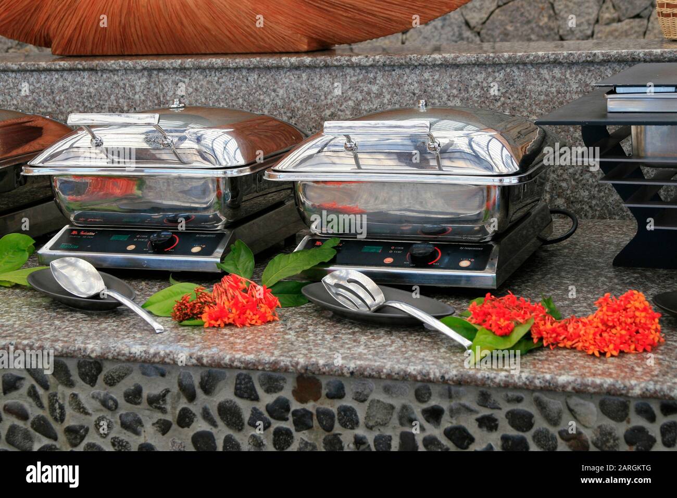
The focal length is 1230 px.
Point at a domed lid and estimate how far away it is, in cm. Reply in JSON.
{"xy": [420, 145], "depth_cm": 201.9}
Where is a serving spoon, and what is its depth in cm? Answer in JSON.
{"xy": [375, 299], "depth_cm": 194.4}
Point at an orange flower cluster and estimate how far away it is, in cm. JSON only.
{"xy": [574, 331], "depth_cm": 183.0}
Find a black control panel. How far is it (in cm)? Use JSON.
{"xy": [409, 253], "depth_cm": 208.3}
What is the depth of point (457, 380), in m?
1.77
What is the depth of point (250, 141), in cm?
220.6
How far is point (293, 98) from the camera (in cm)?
266.4
